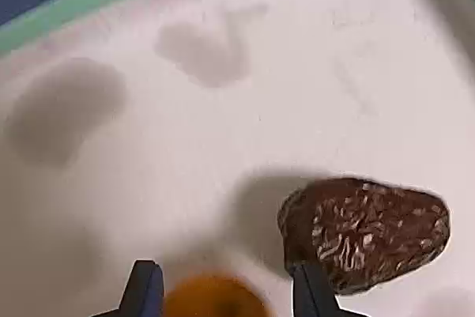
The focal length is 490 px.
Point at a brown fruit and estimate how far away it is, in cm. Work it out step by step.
Location: (368, 233)
Edge pixels: (363, 179), (363, 290)
Apparent size = 290 - 179 = 111 px
Physical size: about 3.3 cm
Depth = focal length * physical size / apparent size = 490 * 3.3 / 111 = 14.6 cm
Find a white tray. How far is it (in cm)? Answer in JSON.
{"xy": [148, 111], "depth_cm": 19.4}
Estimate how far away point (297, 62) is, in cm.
18.8
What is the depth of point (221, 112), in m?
0.187
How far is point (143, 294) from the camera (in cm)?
10.2
